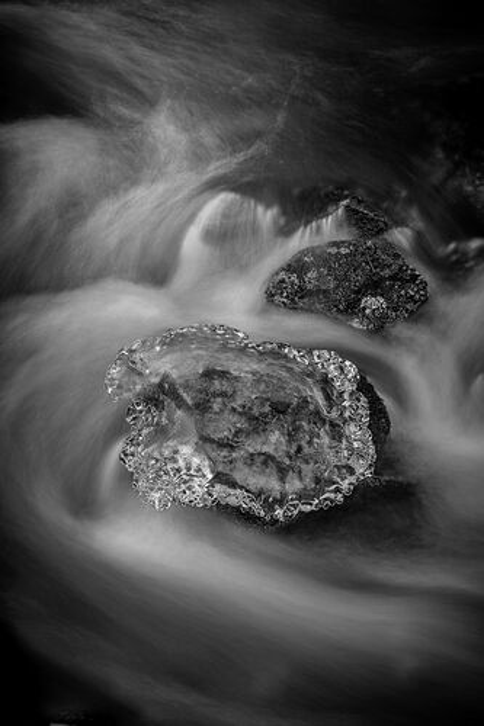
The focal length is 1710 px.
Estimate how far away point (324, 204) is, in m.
3.308
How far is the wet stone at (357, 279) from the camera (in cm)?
324.1
